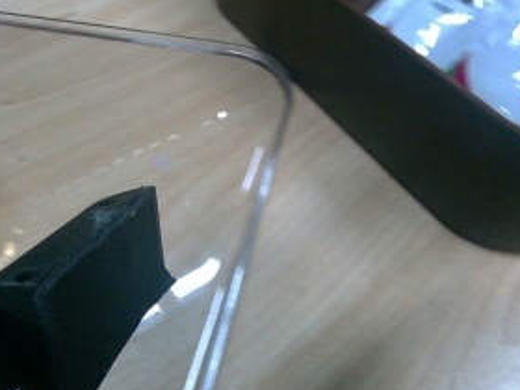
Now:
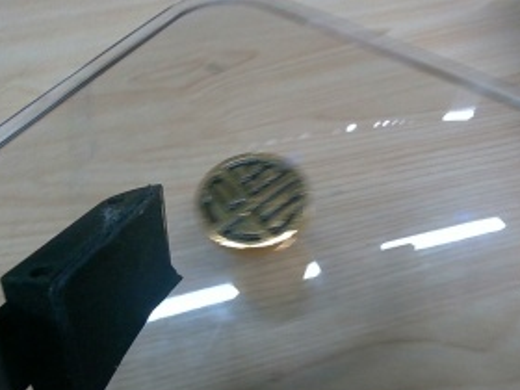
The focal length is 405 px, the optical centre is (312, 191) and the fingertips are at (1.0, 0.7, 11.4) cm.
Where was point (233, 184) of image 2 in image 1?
out of view
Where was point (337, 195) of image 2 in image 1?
[19, 163]
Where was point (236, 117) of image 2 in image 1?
out of view
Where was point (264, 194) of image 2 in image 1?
out of view
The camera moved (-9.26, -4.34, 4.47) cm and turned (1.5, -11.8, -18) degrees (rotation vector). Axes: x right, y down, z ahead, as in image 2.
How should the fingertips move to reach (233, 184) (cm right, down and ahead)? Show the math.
Same point in image 1: out of view, so can't triangulate
Depth ≈ 12.0 cm
Right of the camera = (x - centre x) · depth / focal length = (233 - 312) · 12.0 / 405 = -2.3 cm
Down from the camera = (y - centre y) · depth / focal length = (184 - 191) · 12.0 / 405 = -0.2 cm
From the fingertips = (right, down, depth) - fingertips = (-2.3, -0.2, 12.0) - (1.0, 0.7, 11.4) = (-3.3, -0.9, 0.6) cm
Between the fingers? maybe
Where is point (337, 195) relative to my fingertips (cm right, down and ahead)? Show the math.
Same point in image 1: (19, 163)
Lens distortion: small
Corrected for the turn = (19, 163) rotated by (-1.5, 11.8, 18) degrees = (149, 109)
Disparity in x = 149 - 337 = -188 px
Pixels from centre = 149 - 312 = -163 px
Depth = (focal length · move right - pixels from centre · move ahead) / disparity = (405 · (-9.26) - (-163) · 4.47) / (-188) = (-3750.3 - (-728.61)) / (-188) = -3021.69 / (-188) = 16.1 cm
Right of the camera = (x - centre x) · depth / focal length = (337 - 312) · 16.1 / 405 = 1.0 cm
Down from the camera = (y - centre y) · depth / focal length = (195 - 191) · 16.1 / 405 = 0.2 cm
From the fingertips = (right, down, depth) - fingertips = (1.0, 0.2, 16.1) - (1.0, 0.7, 11.4) = (0.0, -0.5, 4.7) cm
Between the fingers? no
